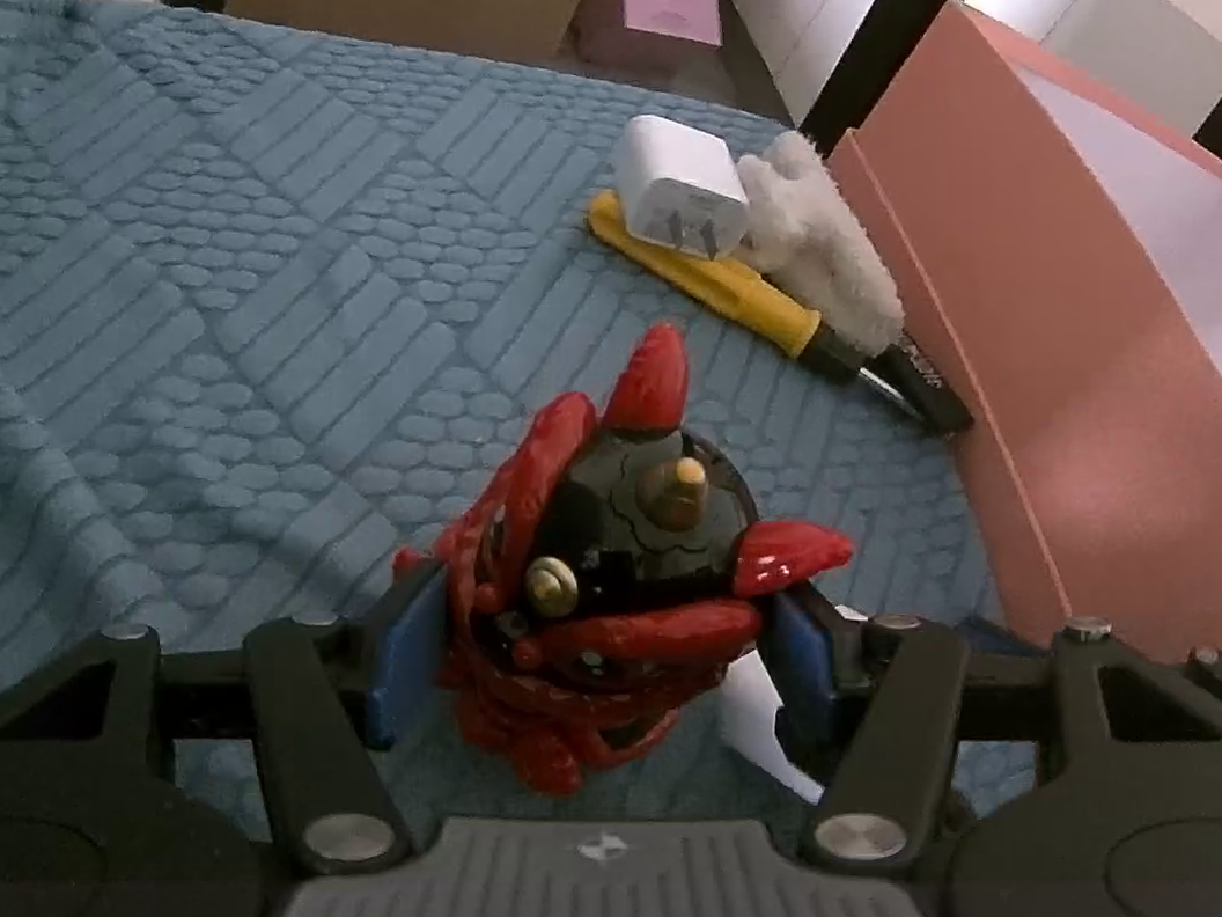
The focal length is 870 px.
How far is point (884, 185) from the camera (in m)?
0.391
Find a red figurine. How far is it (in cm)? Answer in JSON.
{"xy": [611, 562], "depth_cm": 13.0}
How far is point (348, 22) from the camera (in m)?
0.921
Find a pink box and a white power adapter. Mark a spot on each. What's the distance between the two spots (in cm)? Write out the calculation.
Pink box: at (650, 2), depth ≈ 110.4 cm
White power adapter: at (676, 175), depth ≈ 29.2 cm
Offset in the image plane ≈ 43.5 cm
Depth offset = 110.4 - 29.2 = 81.2 cm
Distance = √(offset in the image plane² + depth offset²) = √(43.5² + 81.2²) = 92.1 cm
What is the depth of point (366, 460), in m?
0.239
